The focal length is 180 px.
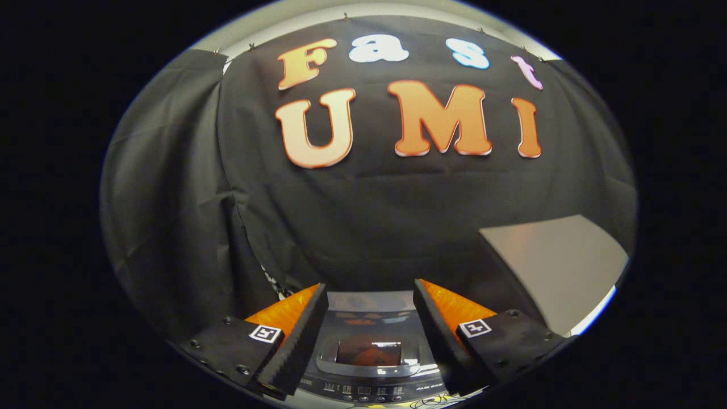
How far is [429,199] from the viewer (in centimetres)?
62.8

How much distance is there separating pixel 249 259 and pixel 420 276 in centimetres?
76.1

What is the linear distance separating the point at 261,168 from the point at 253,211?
0.675 feet

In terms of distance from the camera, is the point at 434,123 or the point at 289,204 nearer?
the point at 434,123

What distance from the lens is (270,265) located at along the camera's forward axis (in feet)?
2.313

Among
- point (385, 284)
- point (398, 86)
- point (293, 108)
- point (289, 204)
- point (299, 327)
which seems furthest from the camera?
point (385, 284)

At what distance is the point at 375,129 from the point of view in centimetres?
55.7

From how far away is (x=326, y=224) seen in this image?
0.708 metres

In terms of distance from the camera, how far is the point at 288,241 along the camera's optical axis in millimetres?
772

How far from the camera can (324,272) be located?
0.801 m

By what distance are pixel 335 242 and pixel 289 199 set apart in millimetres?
274

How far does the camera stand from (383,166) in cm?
60.2

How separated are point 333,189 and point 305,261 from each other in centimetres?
43.9

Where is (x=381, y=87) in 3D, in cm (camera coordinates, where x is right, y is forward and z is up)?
(4.6, 50.2, 47.7)

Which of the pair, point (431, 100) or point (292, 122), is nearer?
point (431, 100)

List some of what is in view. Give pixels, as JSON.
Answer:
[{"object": "washing machine", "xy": [366, 363]}, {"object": "grey table", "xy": [559, 267]}]

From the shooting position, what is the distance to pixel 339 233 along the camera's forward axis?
2.339 ft

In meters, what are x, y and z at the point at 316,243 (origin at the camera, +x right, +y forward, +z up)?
(-0.223, 0.748, -0.177)
